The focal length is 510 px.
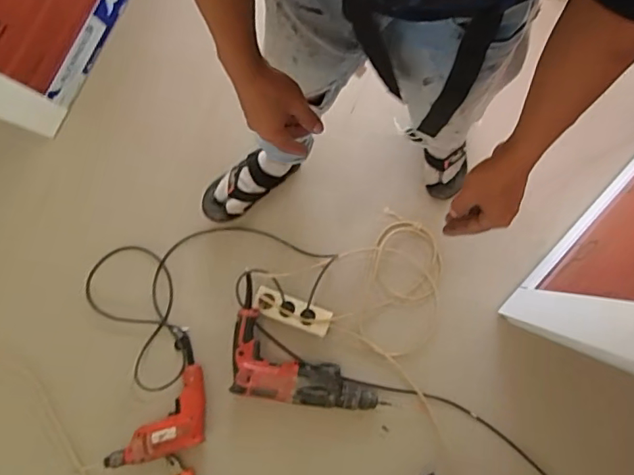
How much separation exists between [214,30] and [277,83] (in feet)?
0.30

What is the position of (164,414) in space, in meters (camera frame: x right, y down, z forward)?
(-0.327, 0.386, 1.301)

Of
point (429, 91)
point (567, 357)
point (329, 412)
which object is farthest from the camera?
point (329, 412)

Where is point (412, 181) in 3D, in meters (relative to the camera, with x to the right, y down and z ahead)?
(0.246, -0.146, 1.287)

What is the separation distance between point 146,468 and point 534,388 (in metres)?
0.90

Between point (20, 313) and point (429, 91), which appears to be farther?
point (20, 313)

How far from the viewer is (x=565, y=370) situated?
3.826ft

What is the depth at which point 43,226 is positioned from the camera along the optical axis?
54.68 inches

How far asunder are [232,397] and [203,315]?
0.21 m

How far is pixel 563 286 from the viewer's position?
101.9 cm

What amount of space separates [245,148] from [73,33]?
0.49 meters

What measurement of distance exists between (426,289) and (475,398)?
0.915ft

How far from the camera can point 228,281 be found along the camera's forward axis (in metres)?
1.43

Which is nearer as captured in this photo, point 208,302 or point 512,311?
point 512,311

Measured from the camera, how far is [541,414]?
1.20m

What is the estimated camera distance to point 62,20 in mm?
1275

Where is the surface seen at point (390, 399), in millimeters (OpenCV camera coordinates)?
(182, 374, 1260)

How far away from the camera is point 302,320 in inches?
49.87

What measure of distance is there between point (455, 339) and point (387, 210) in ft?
1.17

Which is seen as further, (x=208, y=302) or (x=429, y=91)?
(x=208, y=302)

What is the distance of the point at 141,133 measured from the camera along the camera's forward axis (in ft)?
4.72

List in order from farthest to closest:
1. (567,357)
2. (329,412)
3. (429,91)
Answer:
(329,412)
(567,357)
(429,91)

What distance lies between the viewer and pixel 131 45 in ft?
4.69
